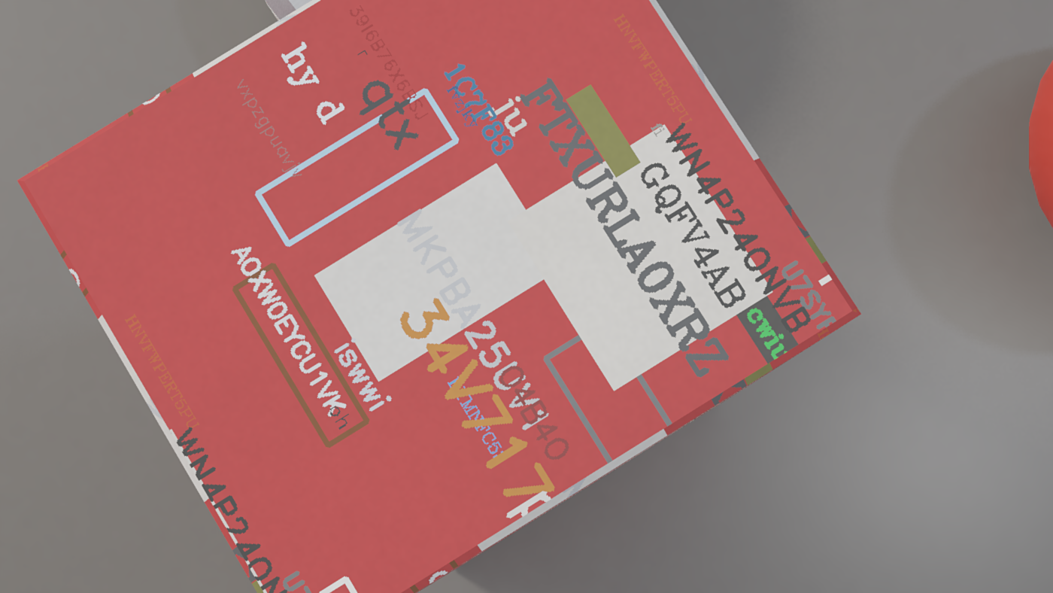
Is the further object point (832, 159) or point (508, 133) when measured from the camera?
point (832, 159)

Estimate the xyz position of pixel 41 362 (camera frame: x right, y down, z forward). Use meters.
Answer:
(-0.113, 0.015, 0.362)

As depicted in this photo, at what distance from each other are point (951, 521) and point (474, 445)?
0.210 m

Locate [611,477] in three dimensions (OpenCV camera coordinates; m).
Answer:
(0.019, 0.041, 0.354)

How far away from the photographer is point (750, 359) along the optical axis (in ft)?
0.551

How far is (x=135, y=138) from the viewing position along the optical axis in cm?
17.4

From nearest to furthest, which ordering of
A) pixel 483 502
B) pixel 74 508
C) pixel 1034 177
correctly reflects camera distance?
pixel 483 502 → pixel 1034 177 → pixel 74 508

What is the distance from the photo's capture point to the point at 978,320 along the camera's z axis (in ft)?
1.163

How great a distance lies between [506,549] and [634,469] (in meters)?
0.034

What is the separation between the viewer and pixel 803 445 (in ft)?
1.157

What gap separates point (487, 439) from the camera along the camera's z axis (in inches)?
6.61

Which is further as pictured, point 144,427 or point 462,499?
point 144,427

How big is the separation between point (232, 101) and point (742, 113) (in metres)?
0.207

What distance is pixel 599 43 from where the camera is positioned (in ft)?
0.567

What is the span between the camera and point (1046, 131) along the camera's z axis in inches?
12.62

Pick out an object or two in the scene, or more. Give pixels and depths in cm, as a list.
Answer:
- box [430, 272]: 17.0 cm

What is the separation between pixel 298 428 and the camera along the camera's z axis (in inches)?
6.65

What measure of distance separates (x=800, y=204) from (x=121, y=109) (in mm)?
161
